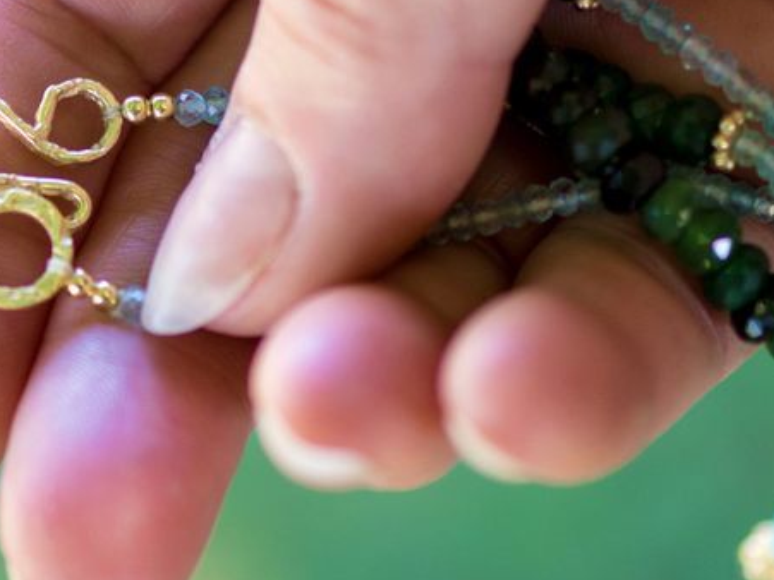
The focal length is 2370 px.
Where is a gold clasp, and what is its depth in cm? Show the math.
Position in the image: (16, 184)
Opposite edges: (14, 309), (45, 90)
Size in pixels = √((45 − 14)² + (309 − 90)²) = 221 px
Real size ≈ 1.7 cm
Distance = focal length × real size ÷ size in pixels = 2370 × 1.7 ÷ 221 = 18.2 cm
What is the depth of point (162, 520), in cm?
16.4
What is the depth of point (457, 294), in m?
0.174
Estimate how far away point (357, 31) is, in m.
0.163
